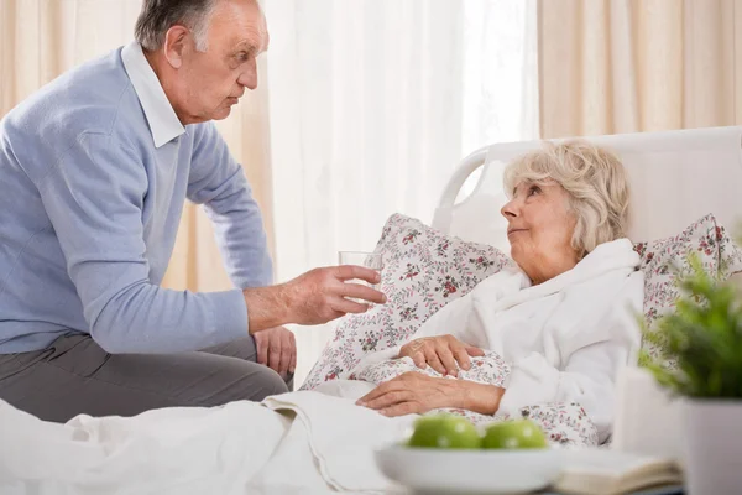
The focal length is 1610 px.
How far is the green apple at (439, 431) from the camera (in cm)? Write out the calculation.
Edges: (410, 437), (481, 439)
Actual size ≈ 7.8 cm
Size in pixels = √((481 − 410)² + (439 − 437)²) = 71 px
Depth = focal length × actual size ÷ size in pixels = 1610 × 7.8 ÷ 71 = 176.9 cm
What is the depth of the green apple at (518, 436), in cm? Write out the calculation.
Edges: (481, 439), (547, 439)
Actual size ≈ 7.2 cm
Size in pixels = 547 − 481 = 66 px
Depth = focal length × actual size ÷ size in pixels = 1610 × 7.2 ÷ 66 = 175.6 cm
